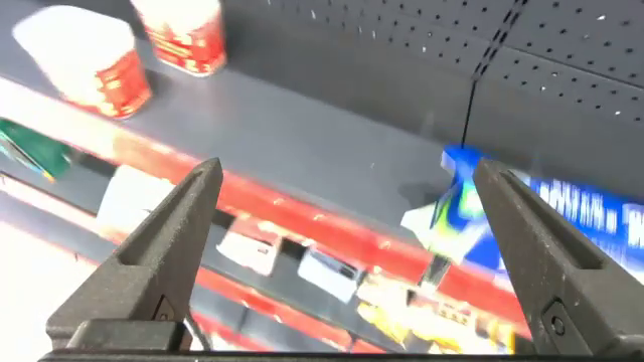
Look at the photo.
Input: Would you say the spot at 588,166 is behind the red tubs near 87,60, depth-wise, from the camera's view?
Output: Yes.
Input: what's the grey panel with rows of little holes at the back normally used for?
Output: it's normally used as the back of a shelving unit, and hooks can often be hung from the holes.
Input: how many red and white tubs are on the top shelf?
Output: there are two red and white tubs on the top shelf.
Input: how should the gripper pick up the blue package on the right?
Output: close the fingers gently around it and lift it slowly clear of the shelf so it doesn't get crushed or snag.
